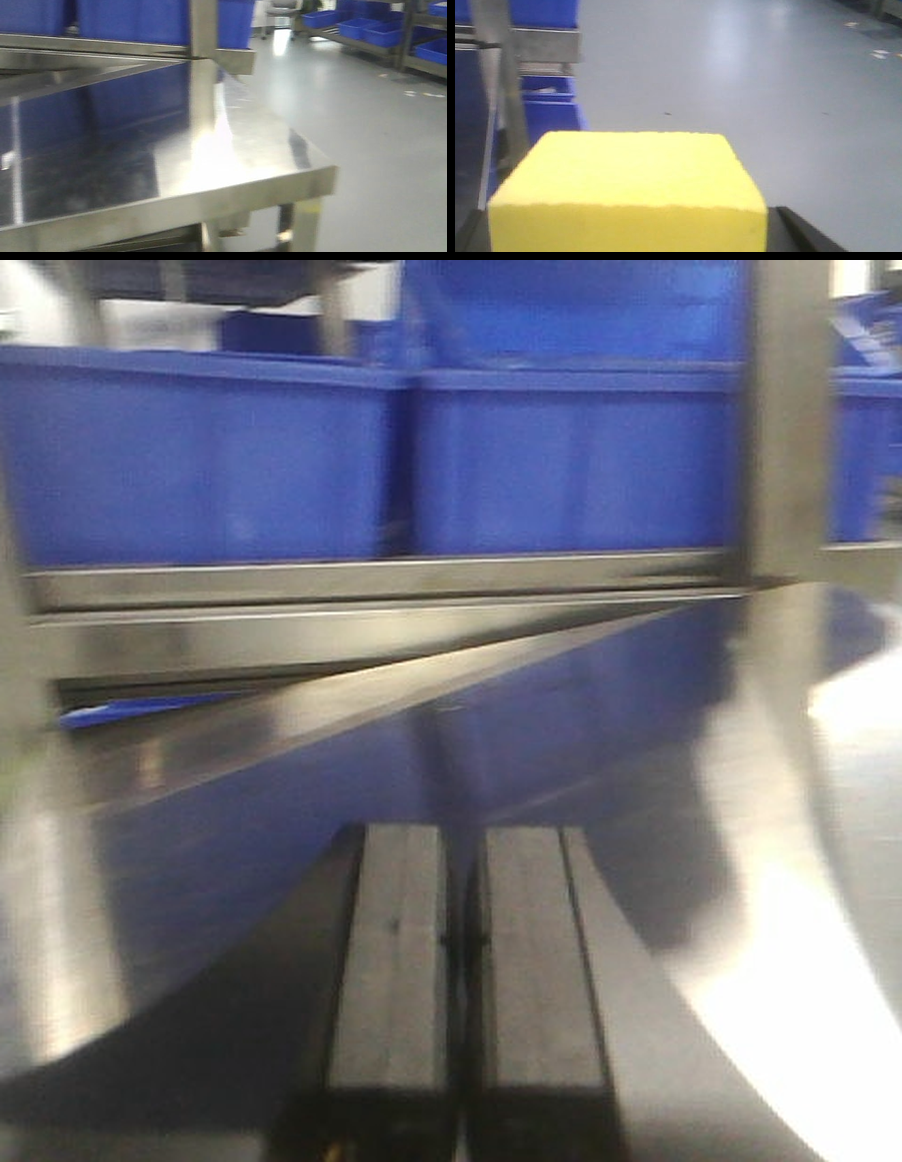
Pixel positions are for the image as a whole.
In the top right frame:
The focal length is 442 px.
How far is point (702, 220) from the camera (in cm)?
8.0
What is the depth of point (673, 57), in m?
2.55
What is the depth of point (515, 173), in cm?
9.2
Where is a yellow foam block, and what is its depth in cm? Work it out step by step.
Position in the image: (627, 227)
Edge pixels: (491, 239), (765, 239)
Size in pixels = 765 - 491 = 274 px
True size ~ 5.2 cm
Depth = focal length * true size / size in pixels = 442 * 5.2 / 274 = 8.4 cm
